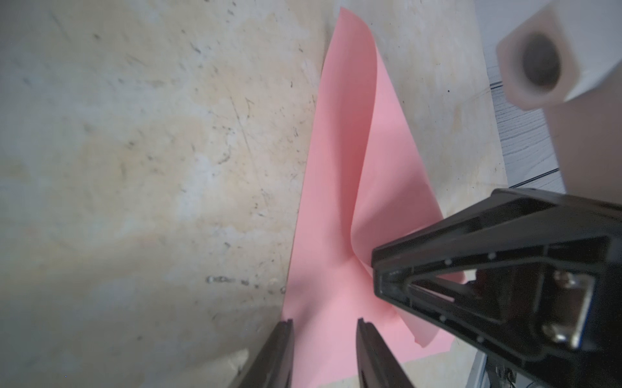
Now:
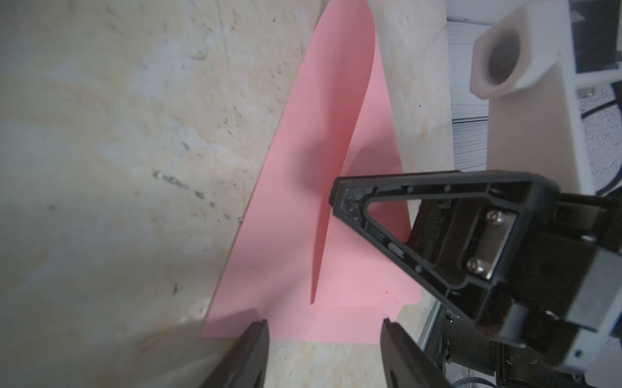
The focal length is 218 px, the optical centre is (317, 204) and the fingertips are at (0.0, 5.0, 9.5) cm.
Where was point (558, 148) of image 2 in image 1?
out of view
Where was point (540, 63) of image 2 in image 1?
[595, 69]
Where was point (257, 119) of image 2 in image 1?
[283, 190]
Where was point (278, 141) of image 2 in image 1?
[304, 202]
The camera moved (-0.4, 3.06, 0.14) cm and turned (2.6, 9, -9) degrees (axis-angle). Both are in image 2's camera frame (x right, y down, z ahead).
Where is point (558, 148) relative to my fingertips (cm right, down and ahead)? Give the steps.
Match in image 1: out of view, so can't triangulate
Depth by eye ≈ 9.5 cm
Right of the camera = (x - centre x) * depth / focal length = (558 - 317) * 9.5 / 218 = 10.5 cm
Down from the camera = (y - centre y) * depth / focal length = (148 - 204) * 9.5 / 218 = -2.4 cm
Offset = (right, down, depth) - fingertips = (10.5, -2.4, 9.5) - (0.0, 5.0, 9.5) = (10.5, -7.4, 0.0) cm
Would the fingertips close on that exact spot? no
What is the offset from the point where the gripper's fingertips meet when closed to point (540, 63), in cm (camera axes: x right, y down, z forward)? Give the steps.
Match in image 1: (595, 69)
Lens distortion: small
Without the rotation = (595, 69) rotated by (-2.6, -9, 9) degrees = (528, 137)
Parallax in y = 137 - 63 = 74 px
Pixels from centre = 137 - 204 = -67 px
Depth = (focal length * move down - pixels from centre * move ahead) / parallax = (218 * 3.06 - (-67) * 0.14) / 74 = (667.08 - (-9.38)) / 74 = 676.46 / 74 = 9.1 cm
Right of the camera ≈ 9.4 cm
Down from the camera ≈ -5.6 cm
Offset = (right, down, depth) - fingertips = (9.4, -5.6, 9.1) - (0.0, 5.0, 9.5) = (9.4, -10.6, -0.4) cm
Would the fingertips close on that exact spot? no
